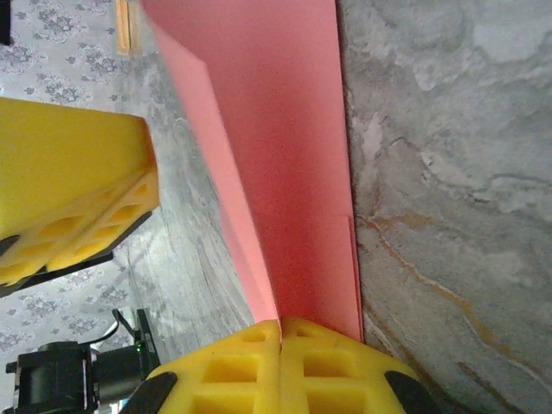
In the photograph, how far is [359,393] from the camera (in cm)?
5.8

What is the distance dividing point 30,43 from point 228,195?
2.020 ft

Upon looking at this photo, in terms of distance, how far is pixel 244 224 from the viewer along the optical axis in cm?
13.7

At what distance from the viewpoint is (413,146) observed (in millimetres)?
65

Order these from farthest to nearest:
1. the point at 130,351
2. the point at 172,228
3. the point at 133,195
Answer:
the point at 130,351 > the point at 172,228 > the point at 133,195

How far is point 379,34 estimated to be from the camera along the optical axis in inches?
2.79

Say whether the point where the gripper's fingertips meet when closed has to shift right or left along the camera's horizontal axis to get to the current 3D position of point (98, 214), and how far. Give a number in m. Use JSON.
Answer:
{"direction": "left", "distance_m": 0.052}

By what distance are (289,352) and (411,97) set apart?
57 mm

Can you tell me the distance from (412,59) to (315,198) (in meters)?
0.040

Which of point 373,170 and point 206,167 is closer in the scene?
point 373,170

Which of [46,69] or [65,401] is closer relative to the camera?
[65,401]

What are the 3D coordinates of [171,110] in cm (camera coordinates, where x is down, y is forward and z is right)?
(-7.2, 25.2, -7.9)

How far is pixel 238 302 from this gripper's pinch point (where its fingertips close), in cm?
6.4

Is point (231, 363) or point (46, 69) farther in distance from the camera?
point (46, 69)

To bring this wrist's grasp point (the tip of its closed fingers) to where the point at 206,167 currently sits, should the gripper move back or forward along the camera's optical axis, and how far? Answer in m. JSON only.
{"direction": "forward", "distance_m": 0.090}

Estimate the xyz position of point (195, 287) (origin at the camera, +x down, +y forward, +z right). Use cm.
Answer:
(5.4, 22.4, -5.5)

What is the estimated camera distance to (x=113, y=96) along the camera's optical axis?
2.051 ft

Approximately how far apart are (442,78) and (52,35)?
27.59 inches

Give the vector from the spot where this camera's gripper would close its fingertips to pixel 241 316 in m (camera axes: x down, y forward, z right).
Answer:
(0.014, 0.059, -0.017)

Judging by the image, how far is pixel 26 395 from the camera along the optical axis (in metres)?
0.353

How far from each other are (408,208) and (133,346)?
475 millimetres

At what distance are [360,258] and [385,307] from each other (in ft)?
0.041

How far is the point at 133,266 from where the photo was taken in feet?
2.028

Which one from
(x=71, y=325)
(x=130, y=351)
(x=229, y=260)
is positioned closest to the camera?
(x=229, y=260)

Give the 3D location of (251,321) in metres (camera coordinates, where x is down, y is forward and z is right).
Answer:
(0.048, 0.142, -0.011)

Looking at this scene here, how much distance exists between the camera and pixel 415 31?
0.207 ft

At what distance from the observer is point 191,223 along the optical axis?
222 millimetres
